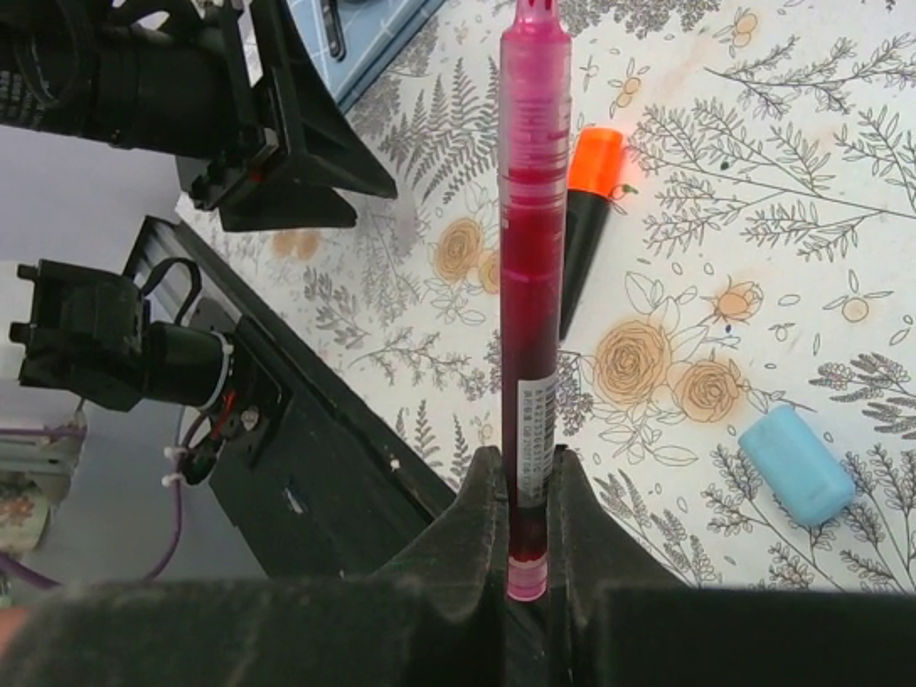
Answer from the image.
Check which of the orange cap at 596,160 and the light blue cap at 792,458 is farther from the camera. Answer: Looks like the orange cap.
